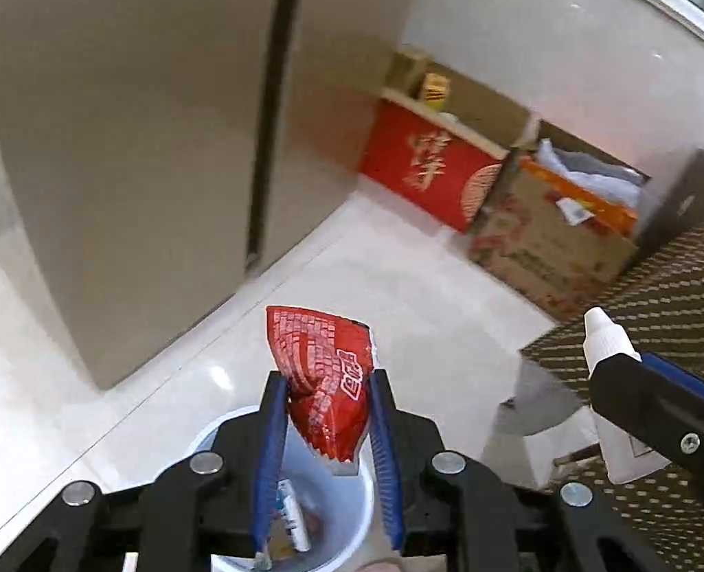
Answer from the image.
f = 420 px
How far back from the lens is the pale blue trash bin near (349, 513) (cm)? The pale blue trash bin near (349, 513) sits about 52.1cm away.
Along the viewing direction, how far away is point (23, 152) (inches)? That's 12.6in.
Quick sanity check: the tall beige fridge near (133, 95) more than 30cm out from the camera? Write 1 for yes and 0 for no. 1
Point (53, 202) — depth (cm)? I'd say 39.3cm.
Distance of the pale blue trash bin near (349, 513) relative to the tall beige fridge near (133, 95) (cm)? Close to 59.9cm.
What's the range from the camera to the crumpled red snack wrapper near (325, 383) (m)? Approximately 0.111m.
